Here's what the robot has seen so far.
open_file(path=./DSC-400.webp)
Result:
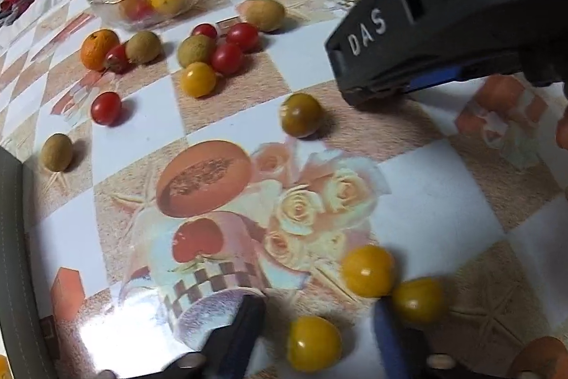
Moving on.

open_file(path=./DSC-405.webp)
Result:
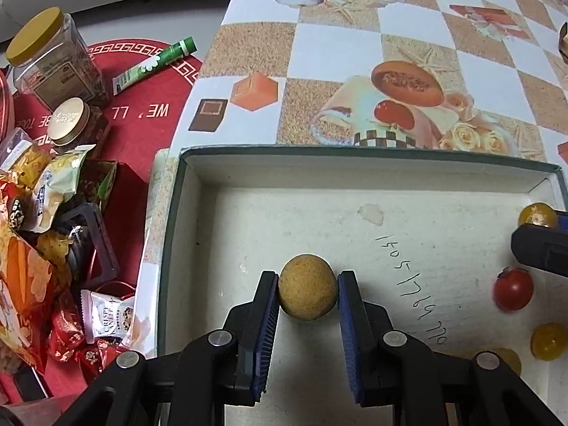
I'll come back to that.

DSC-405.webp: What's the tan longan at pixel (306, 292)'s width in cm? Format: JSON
{"result_cm": 2.2}
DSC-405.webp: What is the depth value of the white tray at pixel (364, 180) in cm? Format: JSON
{"result_cm": 15.1}
